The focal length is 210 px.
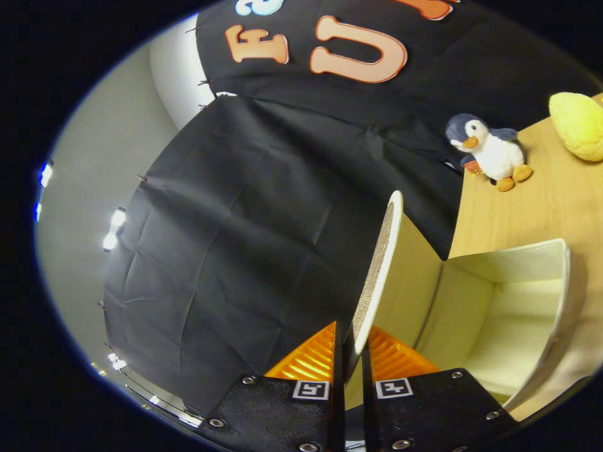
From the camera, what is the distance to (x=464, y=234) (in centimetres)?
47.3

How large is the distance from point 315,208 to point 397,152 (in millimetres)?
441

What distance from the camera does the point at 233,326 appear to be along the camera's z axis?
72.3cm

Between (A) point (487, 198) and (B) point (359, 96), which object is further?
(B) point (359, 96)

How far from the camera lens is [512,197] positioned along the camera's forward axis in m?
0.303

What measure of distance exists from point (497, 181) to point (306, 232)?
662 mm

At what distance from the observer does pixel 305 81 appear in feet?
2.314

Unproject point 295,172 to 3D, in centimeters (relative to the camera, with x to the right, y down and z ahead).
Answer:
(-3.2, -25.7, 87.5)

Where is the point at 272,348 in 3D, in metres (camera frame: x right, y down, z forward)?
(-0.143, 0.530, 0.698)

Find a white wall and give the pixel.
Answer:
(95, 168)

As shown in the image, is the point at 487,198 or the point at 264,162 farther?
the point at 264,162

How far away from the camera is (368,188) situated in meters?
0.855

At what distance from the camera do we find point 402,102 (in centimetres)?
61.0

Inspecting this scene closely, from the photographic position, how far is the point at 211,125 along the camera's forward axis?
98.7cm

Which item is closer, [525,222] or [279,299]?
[525,222]

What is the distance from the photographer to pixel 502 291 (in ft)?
0.725

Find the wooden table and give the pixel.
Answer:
(578, 200)

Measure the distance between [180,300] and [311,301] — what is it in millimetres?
562

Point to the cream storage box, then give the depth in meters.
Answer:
(506, 312), 0.191 meters

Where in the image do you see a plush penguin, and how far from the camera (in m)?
[490, 151], 0.303 m

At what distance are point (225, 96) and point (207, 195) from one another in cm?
72.5
